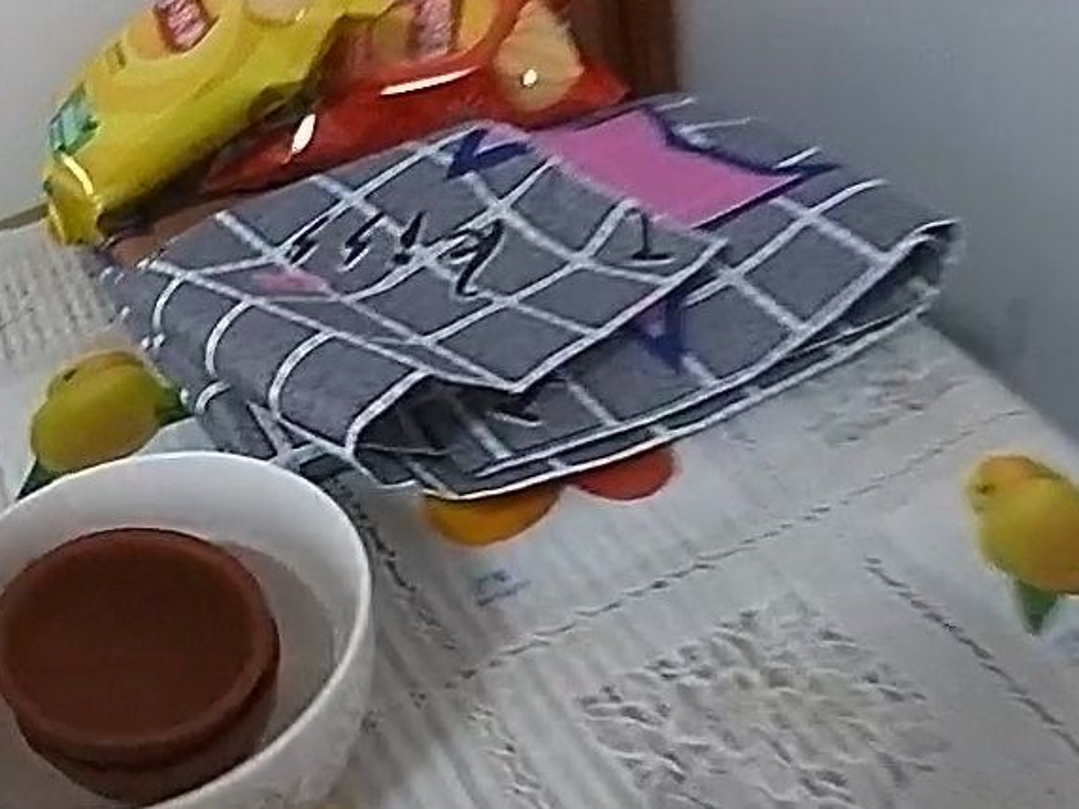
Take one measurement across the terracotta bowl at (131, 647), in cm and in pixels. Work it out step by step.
True span ~ 6.9 cm
Edges: (15, 721), (263, 598)
Span in pixels = sqrt((263 - 15)**2 + (721 - 598)**2) = 277 px
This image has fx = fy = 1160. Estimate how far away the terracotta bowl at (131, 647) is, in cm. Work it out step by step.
Distance from the camera = focal length * true span / span in pixels = 1160 * 6.9 / 277 = 28.9 cm
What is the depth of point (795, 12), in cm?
55.5
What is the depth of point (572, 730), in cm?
30.4
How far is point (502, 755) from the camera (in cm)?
30.2
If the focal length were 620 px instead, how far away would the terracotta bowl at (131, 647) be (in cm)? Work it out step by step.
Distance from the camera = focal length * true span / span in pixels = 620 * 6.9 / 277 = 15.4 cm
